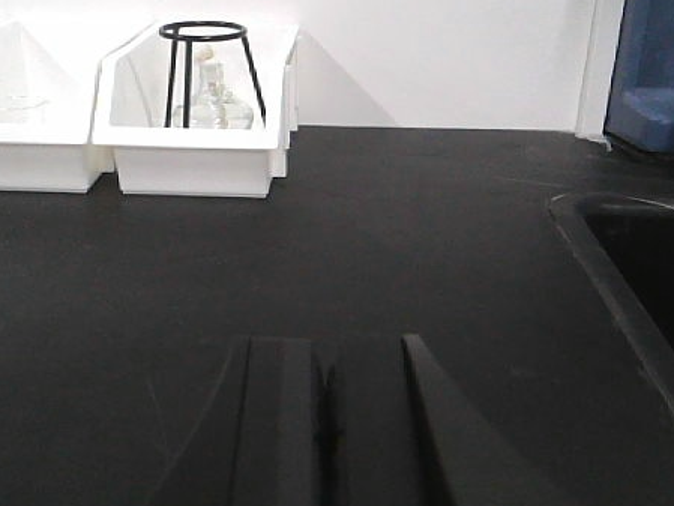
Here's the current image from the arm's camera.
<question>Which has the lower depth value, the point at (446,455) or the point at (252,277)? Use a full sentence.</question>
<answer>The point at (446,455) and the point at (252,277) differ in depth, and the closer of them is the point at (446,455).</answer>
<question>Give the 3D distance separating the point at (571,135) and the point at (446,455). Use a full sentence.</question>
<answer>The distance of the point at (571,135) from the point at (446,455) is about 31.1 inches.</answer>
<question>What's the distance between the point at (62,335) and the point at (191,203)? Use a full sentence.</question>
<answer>Between the point at (62,335) and the point at (191,203), the distance is 8.1 inches.</answer>
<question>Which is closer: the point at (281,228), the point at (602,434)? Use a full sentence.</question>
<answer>The nearer to the camera, of the point at (281,228) and the point at (602,434), is the point at (602,434).</answer>
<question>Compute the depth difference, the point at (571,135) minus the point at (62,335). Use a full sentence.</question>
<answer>The depth gap between the point at (62,335) and the farther point at (571,135) is 14.3 inches.</answer>
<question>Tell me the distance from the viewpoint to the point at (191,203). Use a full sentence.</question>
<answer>Seen from the camera, the point at (191,203) lies at a depth of 25.1 inches.</answer>
